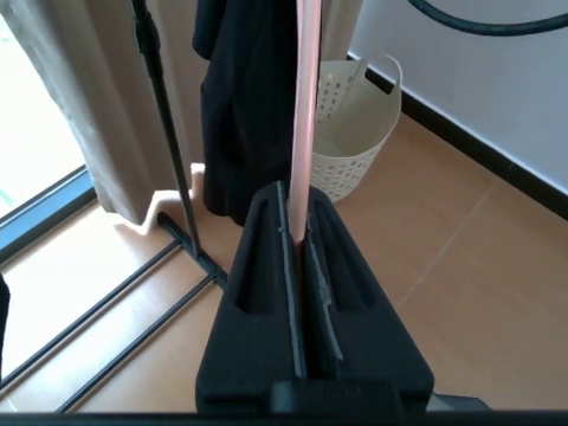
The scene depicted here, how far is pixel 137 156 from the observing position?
1.043 metres

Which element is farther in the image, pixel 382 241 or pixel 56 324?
pixel 382 241

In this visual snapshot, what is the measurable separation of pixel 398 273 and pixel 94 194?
1012 millimetres

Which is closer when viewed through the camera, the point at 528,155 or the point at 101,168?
the point at 101,168

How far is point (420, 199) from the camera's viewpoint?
1359mm

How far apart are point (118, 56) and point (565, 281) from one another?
4.639 feet

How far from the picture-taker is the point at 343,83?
4.079 ft

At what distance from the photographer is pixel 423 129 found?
4.997 ft

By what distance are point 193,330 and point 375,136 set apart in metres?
0.803

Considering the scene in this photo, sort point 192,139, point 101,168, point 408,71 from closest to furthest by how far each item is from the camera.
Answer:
point 101,168
point 192,139
point 408,71

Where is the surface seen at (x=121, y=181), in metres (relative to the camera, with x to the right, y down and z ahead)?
(-0.433, -0.084, 0.996)

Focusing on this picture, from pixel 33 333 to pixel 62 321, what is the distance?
0.252ft

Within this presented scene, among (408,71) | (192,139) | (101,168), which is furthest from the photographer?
(408,71)

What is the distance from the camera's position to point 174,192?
1.269 metres

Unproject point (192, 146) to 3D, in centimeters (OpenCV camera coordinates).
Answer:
(-29.6, -21.6, 122.1)

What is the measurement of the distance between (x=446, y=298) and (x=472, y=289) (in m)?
0.094

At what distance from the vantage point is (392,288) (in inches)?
46.96

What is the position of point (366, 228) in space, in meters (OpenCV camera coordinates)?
(0.267, 0.051, 1.282)

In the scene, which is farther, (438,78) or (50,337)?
(438,78)

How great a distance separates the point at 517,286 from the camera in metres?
1.223

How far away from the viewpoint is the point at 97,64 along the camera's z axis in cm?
74.8

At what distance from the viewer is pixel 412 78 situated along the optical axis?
4.723ft

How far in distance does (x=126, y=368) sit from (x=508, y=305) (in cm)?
111.6
